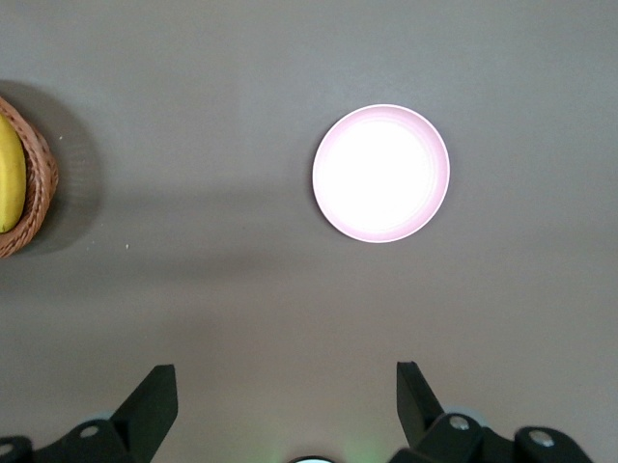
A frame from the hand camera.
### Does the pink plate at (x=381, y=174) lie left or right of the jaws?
Right.

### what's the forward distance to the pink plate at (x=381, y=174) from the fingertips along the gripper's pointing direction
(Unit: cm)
40.2 cm.

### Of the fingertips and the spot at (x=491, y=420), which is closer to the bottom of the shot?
The spot at (x=491, y=420).

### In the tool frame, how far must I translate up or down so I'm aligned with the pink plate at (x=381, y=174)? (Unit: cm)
10.1 cm up.

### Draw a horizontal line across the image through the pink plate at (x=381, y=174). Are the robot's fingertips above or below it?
Below.

